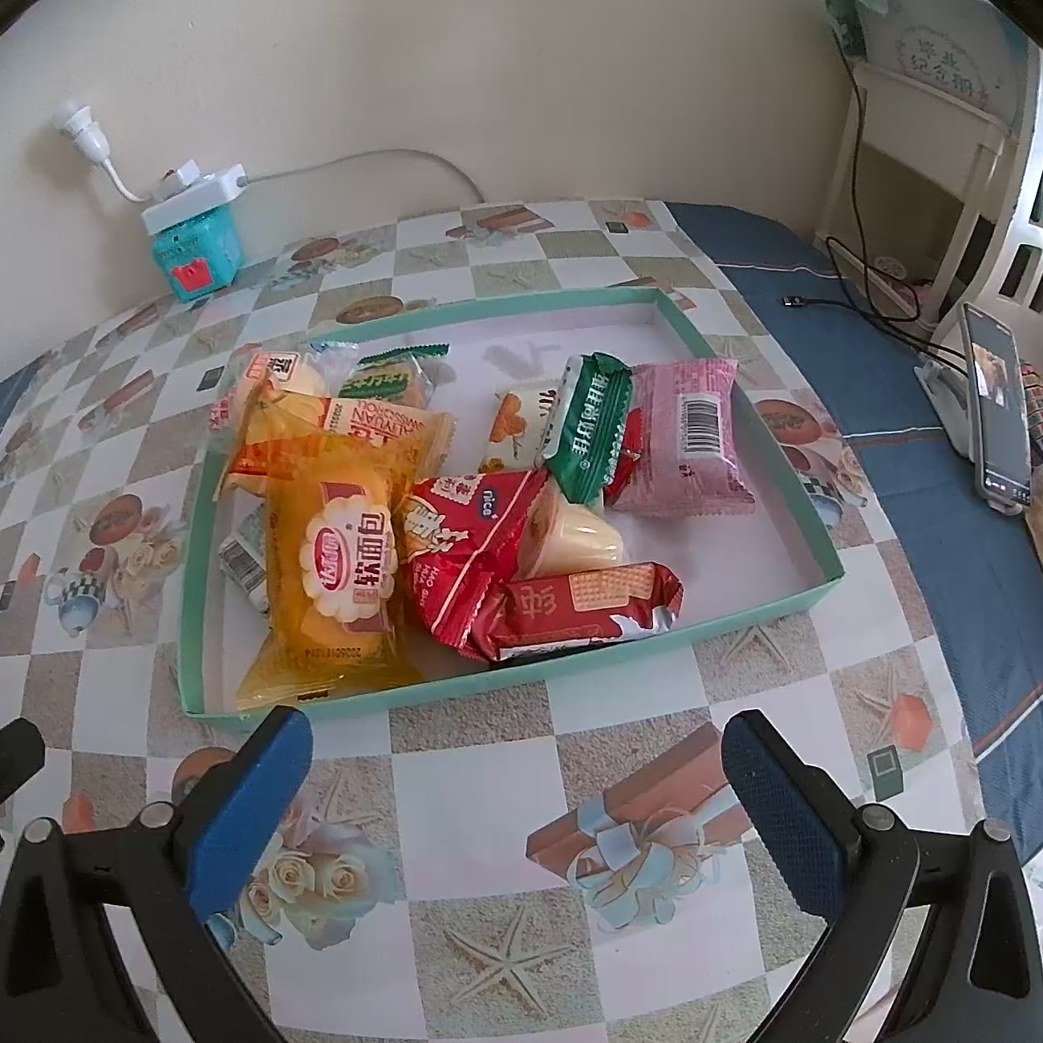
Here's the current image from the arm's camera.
Question: If you listed the objects in the order a Hebrew reader scans a line, which comes last, the yellow bread pack seen at [336, 490] or the green pack seen at [586, 425]?
Answer: the yellow bread pack

Question: To slide the yellow bread pack seen at [336, 490] toward the green pack seen at [586, 425], which way do I push it, right or left, from the camera's view?
Answer: right

Question: Should a person facing the camera turn left to look at the pink pack seen at [688, 468]?
Answer: yes

Question: Would someone who claims the pink pack seen at [688, 468] lies left of the image centre be mistaken?
Answer: yes

